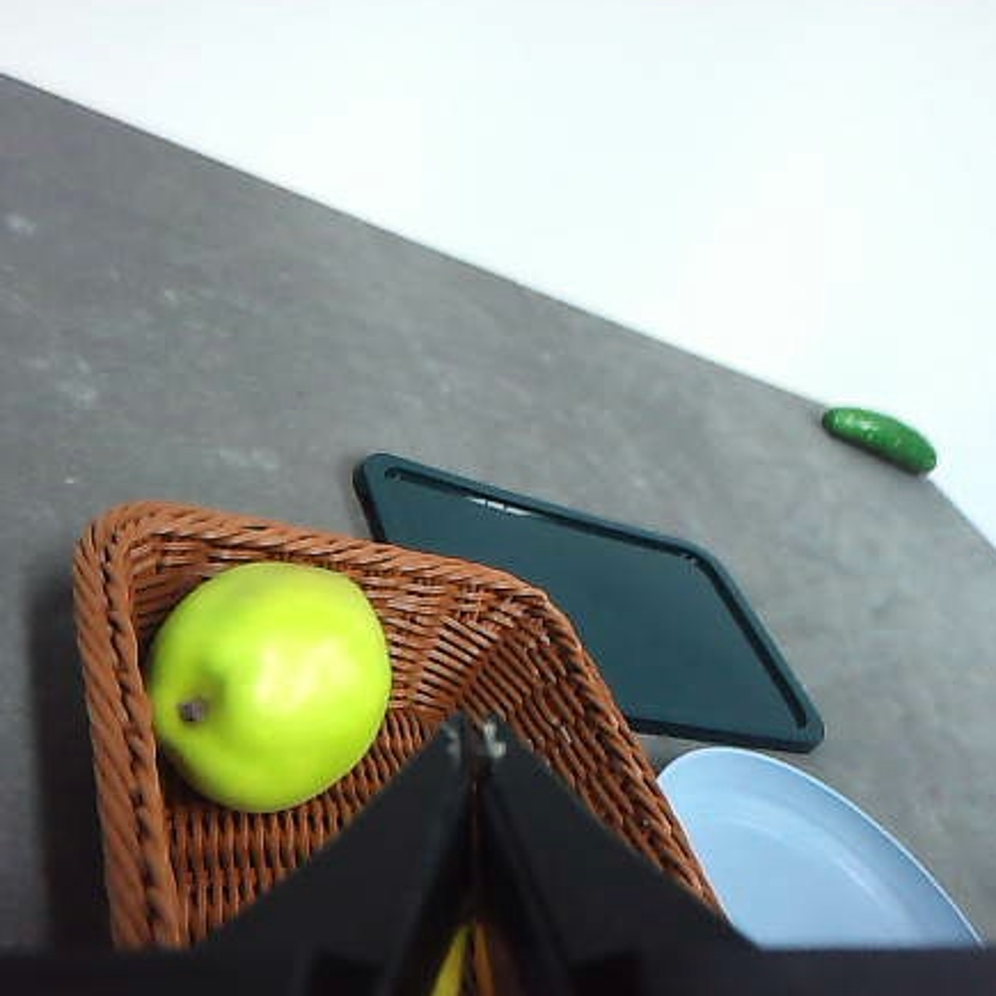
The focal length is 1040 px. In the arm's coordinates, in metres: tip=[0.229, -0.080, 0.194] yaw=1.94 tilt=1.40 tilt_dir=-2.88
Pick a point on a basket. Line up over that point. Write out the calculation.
Basket: pixel (127, 676)
Spot straight below the gripper: below the picture
Offset right in the picture ≈ -0.038 m
Offset up in the picture ≈ 0.116 m
Picture right, in the arm's axes = (cos(yaw), sin(yaw)) = (cos(1.94), sin(1.94)) = (-0.361, 0.933)
Picture up, in the arm's axes = (-sin(yaw), cos(yaw)) = (-0.933, -0.361)
Move = offset right × picture right + offset up × picture up = -0.038 × (-0.361, 0.933) + 0.116 × (-0.933, -0.361) = (-0.095, -0.077) m
Target = tip + move = (0.229, -0.080) + (-0.095, -0.077) = (0.134, -0.157) m
Distance to move = √((-0.095)² + (-0.077)²) = 0.122 m
Lined up already (within 0.02 m)? 0.122 ≥ 0.02, so no
